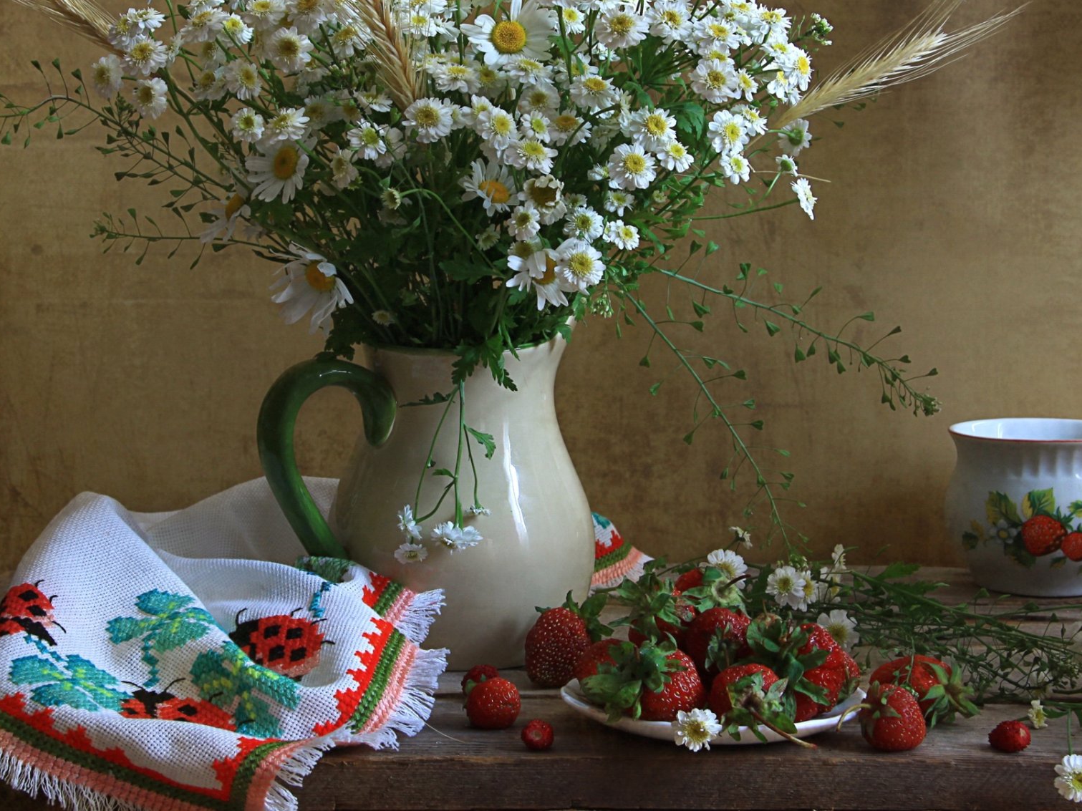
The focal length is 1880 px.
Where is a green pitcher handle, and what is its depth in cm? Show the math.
Location: (285, 437)
Edges: (296, 535), (337, 358)
Size in pixels = √((337 − 296)² + (535 − 358)²) = 182 px
Real size ≈ 9.1 cm
Distance = focal length × real size ÷ size in pixels = 1880 × 9.1 ÷ 182 = 94.0 cm
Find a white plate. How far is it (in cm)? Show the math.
Location: (669, 736)
Edges: (564, 700), (853, 719)
Size in pixels = √((853 − 564)² + (719 − 700)²) = 290 px
Real size ≈ 13.0 cm
Distance = focal length × real size ÷ size in pixels = 1880 × 13.0 ÷ 290 = 84.3 cm
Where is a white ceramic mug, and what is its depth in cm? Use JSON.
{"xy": [1049, 501], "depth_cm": 105.1}
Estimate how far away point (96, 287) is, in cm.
125.5
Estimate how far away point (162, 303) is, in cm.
125.7
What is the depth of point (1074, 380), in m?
1.252
